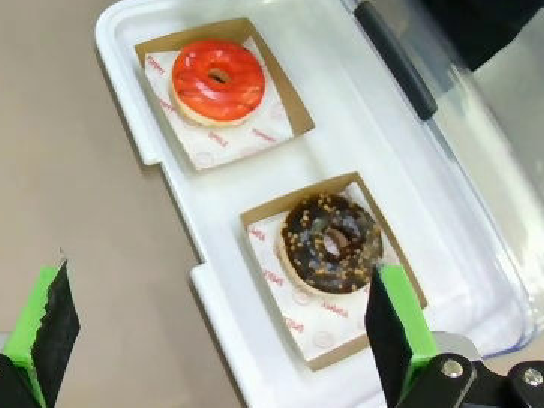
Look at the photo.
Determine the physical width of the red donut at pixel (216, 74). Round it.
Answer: 9 centimeters
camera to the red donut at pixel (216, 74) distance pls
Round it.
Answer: 51 centimeters
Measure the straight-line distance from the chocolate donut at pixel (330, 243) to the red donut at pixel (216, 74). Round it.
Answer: 19 centimeters
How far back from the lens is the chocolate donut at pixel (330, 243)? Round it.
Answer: 45 centimeters
